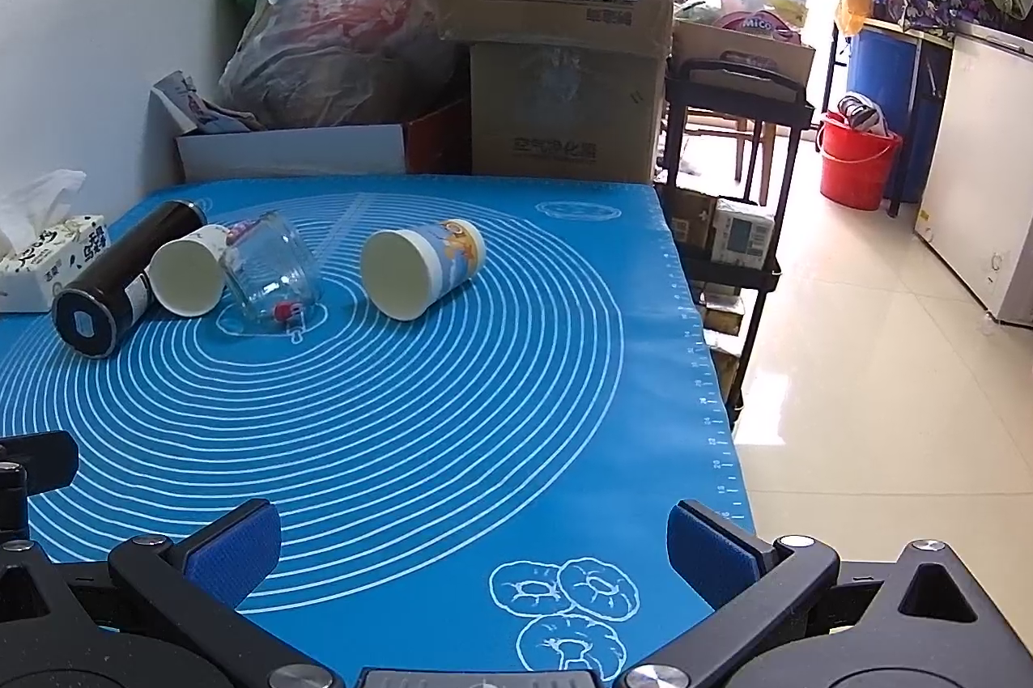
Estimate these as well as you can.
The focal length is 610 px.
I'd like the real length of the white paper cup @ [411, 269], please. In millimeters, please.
99 mm
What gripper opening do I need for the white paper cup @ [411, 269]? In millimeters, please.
59 mm
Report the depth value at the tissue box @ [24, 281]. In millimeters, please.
467 mm
